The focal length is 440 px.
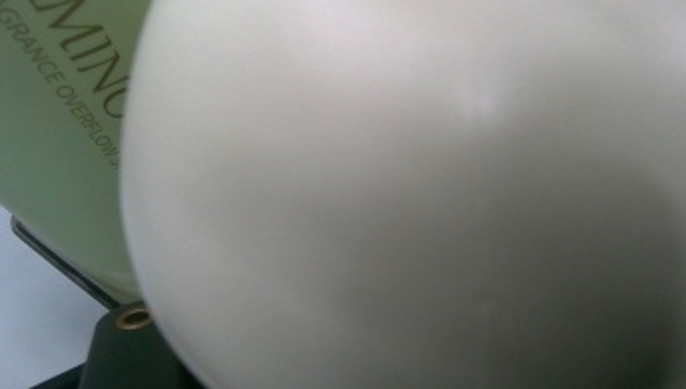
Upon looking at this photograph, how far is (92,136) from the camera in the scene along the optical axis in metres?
0.079

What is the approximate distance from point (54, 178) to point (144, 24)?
0.048 metres

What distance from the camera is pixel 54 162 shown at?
0.311ft

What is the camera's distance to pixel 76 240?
119mm

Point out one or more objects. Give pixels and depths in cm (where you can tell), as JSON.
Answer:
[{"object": "cream bottle", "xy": [451, 208]}, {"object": "green bottle", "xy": [34, 96], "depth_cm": 8.2}]

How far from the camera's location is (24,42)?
2.92 inches

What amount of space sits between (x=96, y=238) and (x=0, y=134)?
0.037 m

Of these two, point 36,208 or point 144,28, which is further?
point 36,208

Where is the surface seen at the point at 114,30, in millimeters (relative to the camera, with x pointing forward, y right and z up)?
(79, -41, 29)

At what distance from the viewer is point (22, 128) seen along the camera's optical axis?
8.7 cm

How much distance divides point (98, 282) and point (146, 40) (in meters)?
0.082

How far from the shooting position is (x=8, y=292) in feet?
0.756

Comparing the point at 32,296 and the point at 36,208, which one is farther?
the point at 32,296

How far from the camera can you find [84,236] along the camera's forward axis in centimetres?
11.5

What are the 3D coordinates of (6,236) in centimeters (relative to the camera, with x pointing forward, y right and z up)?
(25.2, -19.3, -2.4)

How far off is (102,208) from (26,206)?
0.024 meters

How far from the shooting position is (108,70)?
2.94 inches

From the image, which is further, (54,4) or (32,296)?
(32,296)
